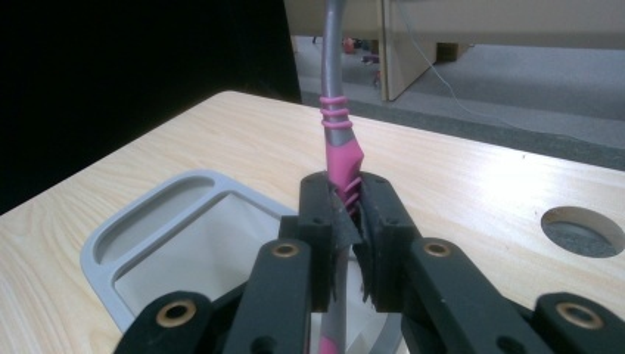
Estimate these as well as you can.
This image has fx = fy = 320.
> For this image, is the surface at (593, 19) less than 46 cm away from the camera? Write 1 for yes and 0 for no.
0
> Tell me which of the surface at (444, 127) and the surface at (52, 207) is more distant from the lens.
The surface at (444, 127).
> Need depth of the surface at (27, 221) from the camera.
About 37.5 cm.
